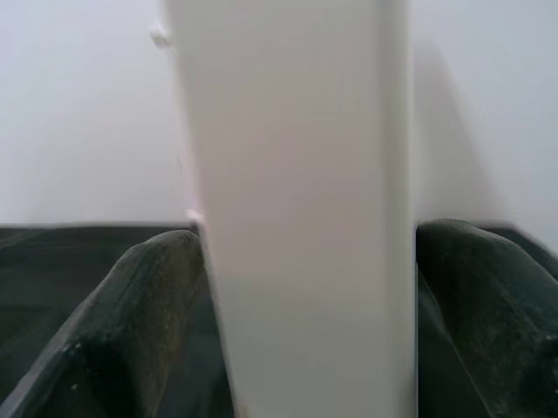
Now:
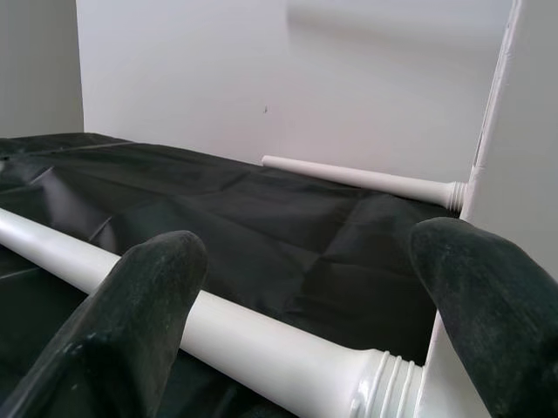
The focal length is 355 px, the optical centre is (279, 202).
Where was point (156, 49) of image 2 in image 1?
[57, 115]
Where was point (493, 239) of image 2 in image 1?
on the gripper
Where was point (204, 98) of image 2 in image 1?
[119, 160]
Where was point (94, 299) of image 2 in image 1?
on the gripper
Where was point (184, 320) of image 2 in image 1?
on the gripper
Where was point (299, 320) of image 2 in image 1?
out of view
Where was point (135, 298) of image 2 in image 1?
on the gripper
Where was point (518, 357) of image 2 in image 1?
on the gripper
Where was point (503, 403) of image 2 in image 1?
on the gripper
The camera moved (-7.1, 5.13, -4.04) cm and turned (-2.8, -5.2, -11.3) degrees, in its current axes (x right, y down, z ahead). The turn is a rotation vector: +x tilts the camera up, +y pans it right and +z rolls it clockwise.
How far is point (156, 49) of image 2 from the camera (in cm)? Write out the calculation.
In image 1: (57, 115)
Lens distortion: small
Without the rotation = (57, 115) rotated by (2.8, 5.2, 11.3) degrees = (118, 64)
Parallax in x = 118 − 156 = -38 px
Pixels from centre = 118 − 279 = -161 px
Depth = (focal length × move right − pixels from centre × move ahead) ÷ parallax = (355 × (-7.1) − (-161) × (-4.04)) ÷ (-38) = (-2520.5 − 650.44) ÷ (-38) = -3170.94 ÷ (-38) = 83.4 cm
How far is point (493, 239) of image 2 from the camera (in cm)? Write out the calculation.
In image 1: it moves with the camera, so can't triangulate
Depth by eye ≈ 7.6 cm
